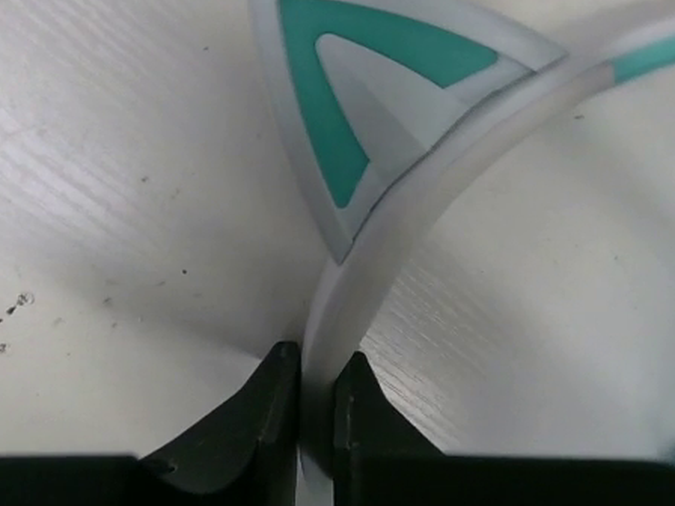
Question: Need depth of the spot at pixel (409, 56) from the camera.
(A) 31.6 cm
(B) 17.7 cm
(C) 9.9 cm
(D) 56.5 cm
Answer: C

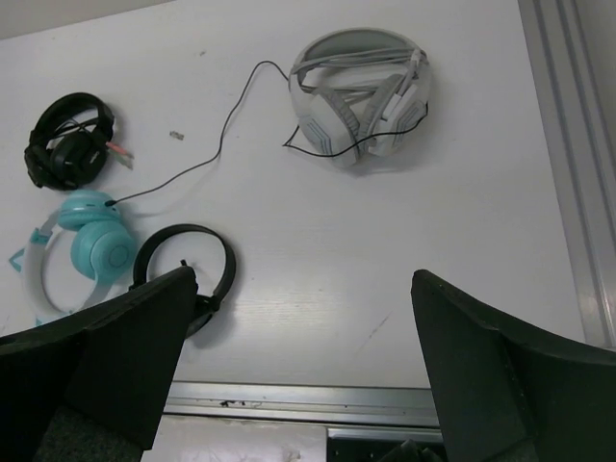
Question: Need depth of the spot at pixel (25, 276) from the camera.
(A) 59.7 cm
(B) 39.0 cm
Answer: A

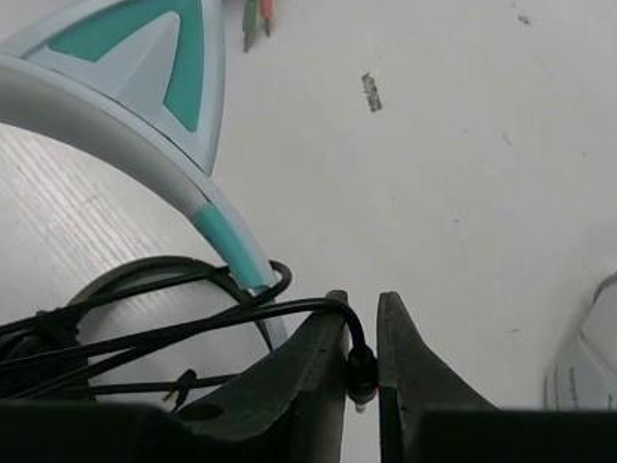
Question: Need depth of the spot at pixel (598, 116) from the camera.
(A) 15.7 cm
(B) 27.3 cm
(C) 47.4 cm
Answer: C

